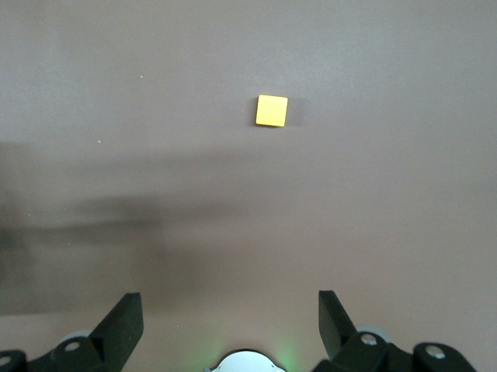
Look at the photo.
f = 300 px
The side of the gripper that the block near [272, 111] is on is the right.
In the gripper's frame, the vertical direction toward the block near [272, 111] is up.
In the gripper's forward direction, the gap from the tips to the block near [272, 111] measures 0.38 m.
